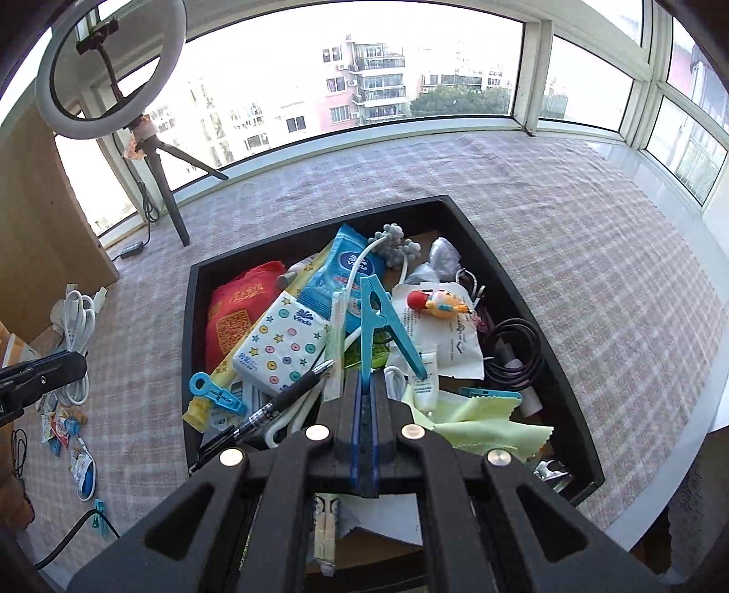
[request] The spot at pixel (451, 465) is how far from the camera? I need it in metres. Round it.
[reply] ~0.06 metres.
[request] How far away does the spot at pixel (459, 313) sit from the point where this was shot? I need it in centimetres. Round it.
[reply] ~20 centimetres.
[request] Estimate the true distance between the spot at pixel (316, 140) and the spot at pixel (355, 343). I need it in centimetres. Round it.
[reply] ~44 centimetres.
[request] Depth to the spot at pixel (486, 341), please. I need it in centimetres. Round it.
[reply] ~23 centimetres.
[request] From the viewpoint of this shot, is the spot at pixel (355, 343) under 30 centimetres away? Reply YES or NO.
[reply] YES.
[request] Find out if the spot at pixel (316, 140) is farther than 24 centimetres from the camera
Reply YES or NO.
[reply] YES.
